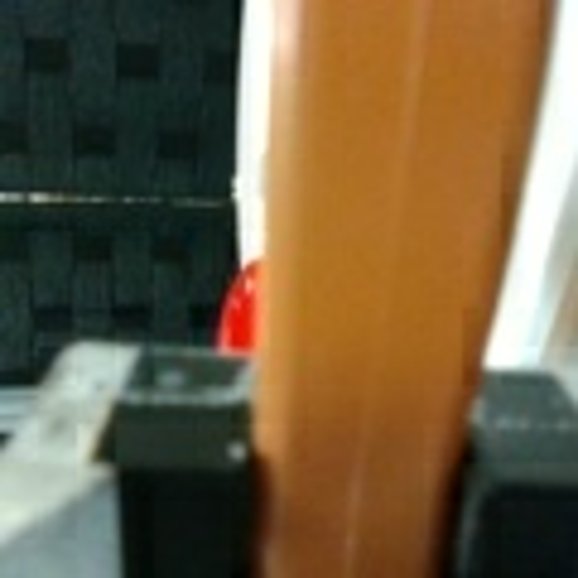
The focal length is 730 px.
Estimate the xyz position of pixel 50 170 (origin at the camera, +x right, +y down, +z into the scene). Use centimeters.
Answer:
(-23.5, -12.7, 66.0)

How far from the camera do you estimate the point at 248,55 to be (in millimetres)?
320

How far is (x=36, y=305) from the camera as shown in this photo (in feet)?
2.34

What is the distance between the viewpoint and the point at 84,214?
0.69 m

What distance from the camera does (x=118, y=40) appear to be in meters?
0.61

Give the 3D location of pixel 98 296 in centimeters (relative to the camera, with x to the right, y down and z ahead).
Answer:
(-21.1, -1.6, 72.2)

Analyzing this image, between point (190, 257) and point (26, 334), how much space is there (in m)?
0.18

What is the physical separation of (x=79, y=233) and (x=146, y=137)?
0.11 metres

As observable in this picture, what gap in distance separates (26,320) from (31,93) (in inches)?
8.59

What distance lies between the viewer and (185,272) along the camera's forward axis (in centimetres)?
72.9

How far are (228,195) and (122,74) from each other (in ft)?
0.47

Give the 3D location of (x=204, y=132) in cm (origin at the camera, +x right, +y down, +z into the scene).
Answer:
(-9.9, -16.4, 66.9)

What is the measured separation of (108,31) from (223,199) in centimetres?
17.6

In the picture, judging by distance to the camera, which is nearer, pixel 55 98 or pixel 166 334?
pixel 55 98

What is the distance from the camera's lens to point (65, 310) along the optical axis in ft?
2.37

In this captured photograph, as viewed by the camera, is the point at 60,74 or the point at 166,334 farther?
the point at 166,334

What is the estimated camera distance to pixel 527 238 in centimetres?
12.6

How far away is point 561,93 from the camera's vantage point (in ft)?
0.39

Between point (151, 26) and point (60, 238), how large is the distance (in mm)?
212

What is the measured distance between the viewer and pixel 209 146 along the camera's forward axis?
2.220 ft
